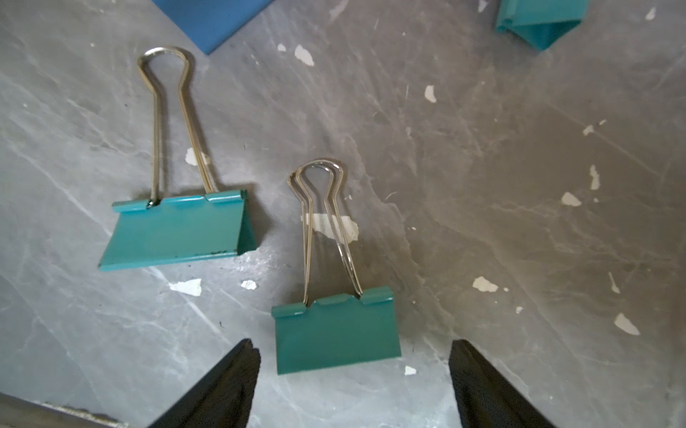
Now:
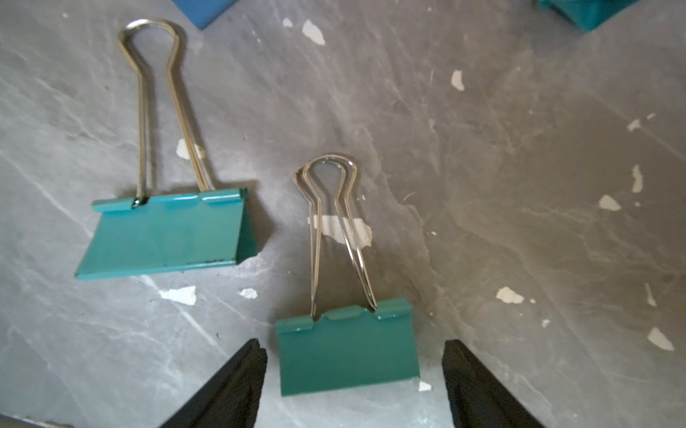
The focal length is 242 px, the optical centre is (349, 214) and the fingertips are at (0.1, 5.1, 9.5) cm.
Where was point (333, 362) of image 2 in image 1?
[323, 343]
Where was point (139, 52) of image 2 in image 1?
[155, 75]
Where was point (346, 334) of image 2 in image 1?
[335, 317]
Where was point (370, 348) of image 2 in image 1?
[356, 330]
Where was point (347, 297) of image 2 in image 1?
[336, 286]
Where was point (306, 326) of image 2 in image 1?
[300, 311]
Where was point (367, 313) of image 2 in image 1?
[354, 299]
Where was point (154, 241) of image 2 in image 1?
[165, 236]
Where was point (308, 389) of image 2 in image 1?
[301, 368]
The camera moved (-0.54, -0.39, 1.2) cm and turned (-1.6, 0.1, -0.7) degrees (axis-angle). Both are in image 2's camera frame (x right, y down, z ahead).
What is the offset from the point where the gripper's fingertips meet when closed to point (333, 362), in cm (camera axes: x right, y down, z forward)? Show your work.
Match in image 1: (323, 343)
Lens distortion: small
Without the rotation = (323, 343) rotated by (1.6, -0.1, 0.7) degrees = (321, 334)
Shift in y = 334 - 362 = -28 px
Pixels from centre = 334 - 214 = 120 px
Depth = (focal length * move down - pixels from centre * move ahead) / shift = (242 * (-0.39) - 120 * 1.2) / (-28) = (-94.38 - 144) / (-28) = -238.38 / (-28) = 8.5 cm
Right of the camera ~ -0.6 cm
Down from the camera ~ 4.9 cm
From the fingertips = (right, down, depth) - fingertips = (-0.6, 4.9, 8.5) - (0.1, 5.1, 9.5) = (-0.7, -0.2, -1.0) cm
Between the fingers? yes
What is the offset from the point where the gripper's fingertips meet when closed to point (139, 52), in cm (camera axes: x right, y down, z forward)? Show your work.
Match in image 1: (155, 75)
Lens distortion: small, but non-square pixels can throw off triangulation
Depth by eye ~ 8.3 cm
Right of the camera ~ -7.2 cm
Down from the camera ~ -5.2 cm
From the fingertips = (right, down, depth) - fingertips = (-7.2, -5.2, 8.3) - (0.1, 5.1, 9.5) = (-7.3, -10.3, -1.2) cm
Between the fingers? no
